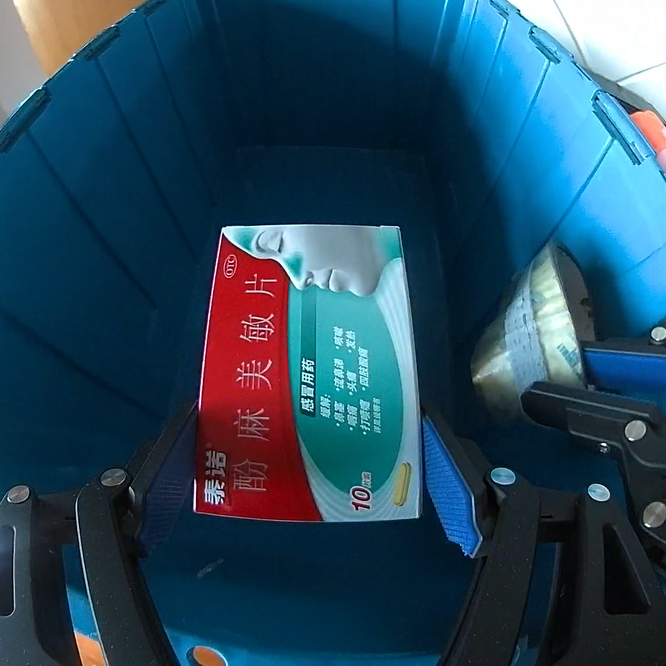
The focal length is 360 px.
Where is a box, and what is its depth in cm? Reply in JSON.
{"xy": [310, 430], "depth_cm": 9.9}
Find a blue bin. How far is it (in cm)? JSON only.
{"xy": [48, 336], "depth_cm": 19.7}
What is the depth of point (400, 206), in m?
0.471
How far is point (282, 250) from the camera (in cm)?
12.5
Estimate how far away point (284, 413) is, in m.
0.101
